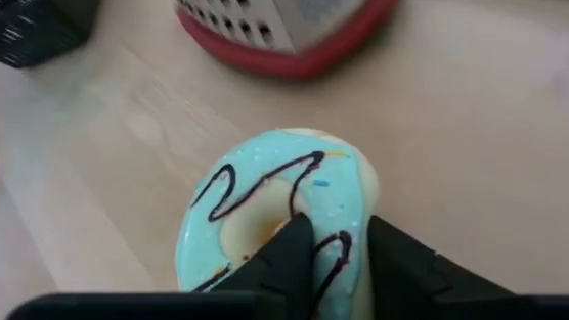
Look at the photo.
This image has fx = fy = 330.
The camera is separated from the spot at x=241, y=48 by 7.8 inches.
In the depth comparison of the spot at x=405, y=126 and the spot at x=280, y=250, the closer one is the spot at x=280, y=250.
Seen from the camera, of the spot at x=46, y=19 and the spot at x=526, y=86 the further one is the spot at x=46, y=19.
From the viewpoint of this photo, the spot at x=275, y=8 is 6.3 inches away.
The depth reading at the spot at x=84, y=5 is 13.7 inches.
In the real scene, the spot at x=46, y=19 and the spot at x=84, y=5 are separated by 2.0 inches, point to point.
